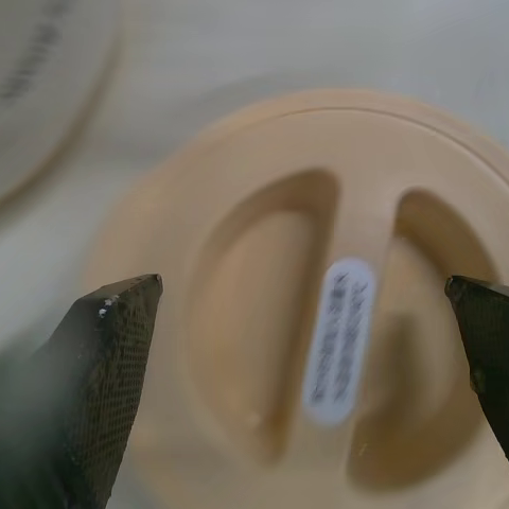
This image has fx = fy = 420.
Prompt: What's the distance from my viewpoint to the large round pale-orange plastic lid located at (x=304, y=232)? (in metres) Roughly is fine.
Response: Somewhere near 0.11 m.

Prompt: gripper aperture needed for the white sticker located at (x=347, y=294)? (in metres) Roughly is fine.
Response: That'd be about 0.01 m.

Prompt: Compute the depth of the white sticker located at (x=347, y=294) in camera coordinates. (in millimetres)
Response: About 96 mm.

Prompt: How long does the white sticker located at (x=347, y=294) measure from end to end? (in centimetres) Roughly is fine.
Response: Best guess, 4 cm.

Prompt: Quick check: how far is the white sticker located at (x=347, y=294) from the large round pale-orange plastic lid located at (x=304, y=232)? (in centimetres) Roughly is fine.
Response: About 2 cm apart.

